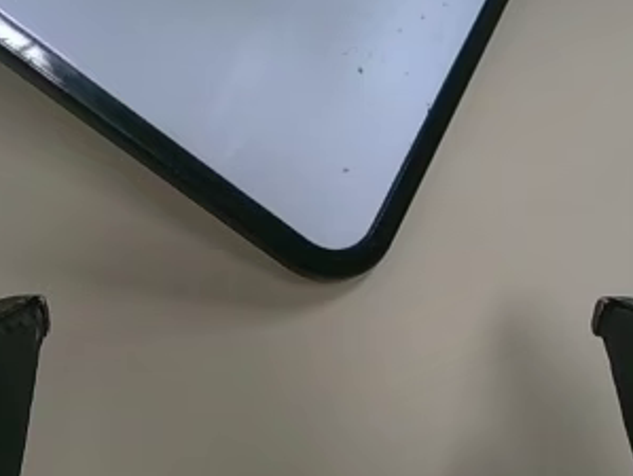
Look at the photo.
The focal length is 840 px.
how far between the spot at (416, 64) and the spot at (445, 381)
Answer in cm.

5.4 centimeters

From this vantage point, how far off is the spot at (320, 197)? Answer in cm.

13.2 centimeters

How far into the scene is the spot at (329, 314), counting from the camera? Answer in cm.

14.0 centimeters

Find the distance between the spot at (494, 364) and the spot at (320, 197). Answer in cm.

3.8 centimeters

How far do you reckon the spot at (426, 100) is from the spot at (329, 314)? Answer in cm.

4.1 centimeters

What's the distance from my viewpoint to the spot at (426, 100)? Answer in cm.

14.6 centimeters

